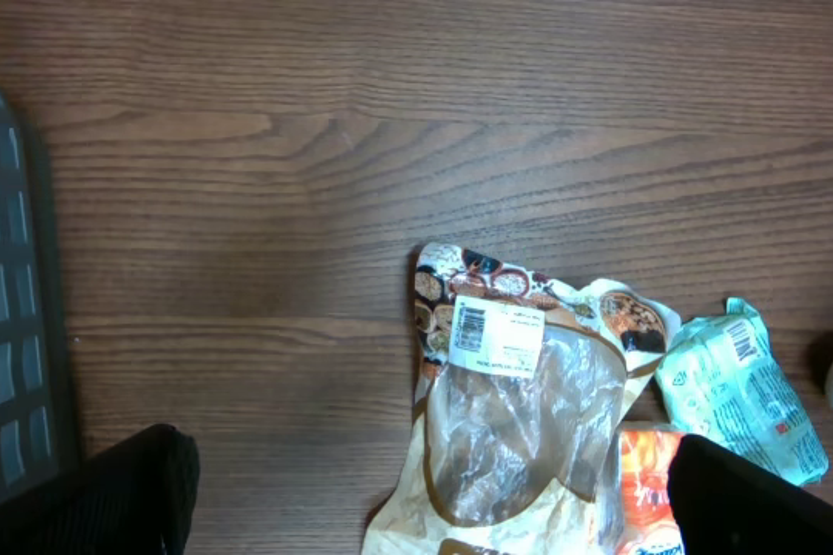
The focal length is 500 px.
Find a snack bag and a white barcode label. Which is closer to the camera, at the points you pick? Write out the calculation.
Snack bag: pixel (730, 398), depth: about 31.3 cm
White barcode label: pixel (497, 332), depth: about 27.0 cm
Compare the depths: 27.0 < 31.3
Closer: white barcode label
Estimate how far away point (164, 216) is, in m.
0.30
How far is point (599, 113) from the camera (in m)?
0.32
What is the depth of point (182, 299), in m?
0.30
